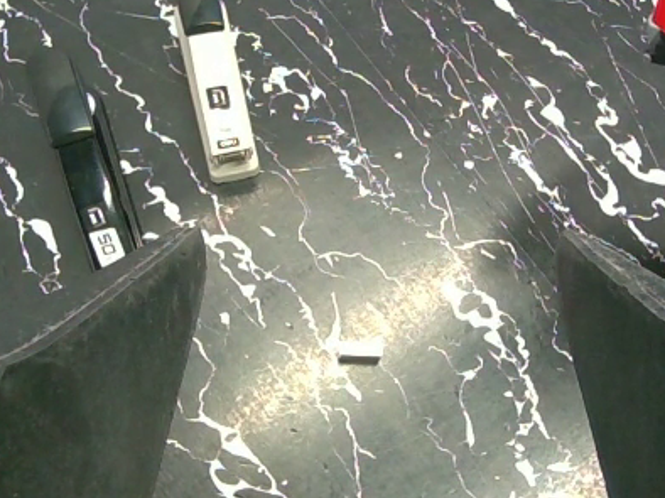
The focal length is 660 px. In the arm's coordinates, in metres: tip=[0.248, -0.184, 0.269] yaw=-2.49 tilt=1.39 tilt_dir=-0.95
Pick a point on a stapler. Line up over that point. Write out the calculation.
Stapler: pixel (211, 93)
Spot straight below the gripper: (316, 419)
Offset right in the picture ≈ -0.077 m
Offset up in the picture ≈ 0.182 m
Picture right, in the arm's axes = (cos(yaw), sin(yaw)) = (cos(-2.49), sin(-2.49)) = (-0.795, -0.606)
Picture up, in the arm's axes = (-sin(yaw), cos(yaw)) = (0.606, -0.795)
Move = offset right × picture right + offset up × picture up = -0.077 × (-0.795, -0.606) + 0.182 × (0.606, -0.795) = (0.172, -0.098) m
Goal = tip + move = (0.248, -0.184) + (0.172, -0.098) = (0.420, -0.282) m
Distance to move = √(0.172² + (-0.098)²) = 0.198 m
Lined up already (within 0.02 m)? 0.198 ≥ 0.02, so no
